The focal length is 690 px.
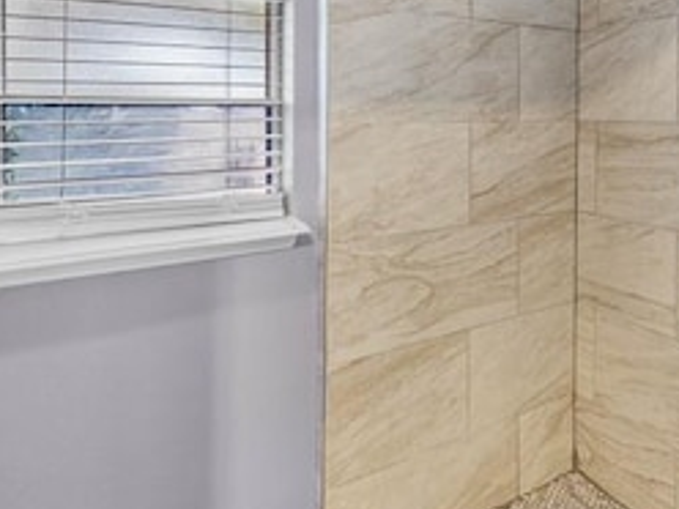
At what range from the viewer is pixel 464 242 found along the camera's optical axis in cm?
178

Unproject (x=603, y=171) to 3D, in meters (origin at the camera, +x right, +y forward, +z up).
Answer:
(0.73, 1.79, 0.22)

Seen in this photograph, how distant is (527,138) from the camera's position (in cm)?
181

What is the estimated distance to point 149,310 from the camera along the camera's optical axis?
1.55 m

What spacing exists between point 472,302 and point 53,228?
3.13 ft

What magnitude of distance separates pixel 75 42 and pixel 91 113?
141 mm

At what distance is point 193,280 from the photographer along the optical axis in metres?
1.58

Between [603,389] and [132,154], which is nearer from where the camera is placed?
[132,154]

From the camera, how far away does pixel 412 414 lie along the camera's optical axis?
181 centimetres

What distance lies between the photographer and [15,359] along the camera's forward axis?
57.9 inches

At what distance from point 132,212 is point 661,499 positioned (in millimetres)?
1431

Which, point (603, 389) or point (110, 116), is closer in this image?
point (110, 116)

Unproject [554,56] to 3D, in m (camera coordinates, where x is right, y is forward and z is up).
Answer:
(0.60, 1.80, 0.55)

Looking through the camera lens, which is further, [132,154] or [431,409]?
[431,409]

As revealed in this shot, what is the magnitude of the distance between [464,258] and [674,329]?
0.55 meters

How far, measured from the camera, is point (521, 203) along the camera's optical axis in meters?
1.84

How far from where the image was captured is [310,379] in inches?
68.3

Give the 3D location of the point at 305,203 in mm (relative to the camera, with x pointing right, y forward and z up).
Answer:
(-64, 1658, 126)

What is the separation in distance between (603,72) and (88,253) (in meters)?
1.29

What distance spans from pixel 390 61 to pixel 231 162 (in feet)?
1.40

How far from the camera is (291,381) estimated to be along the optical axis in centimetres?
171
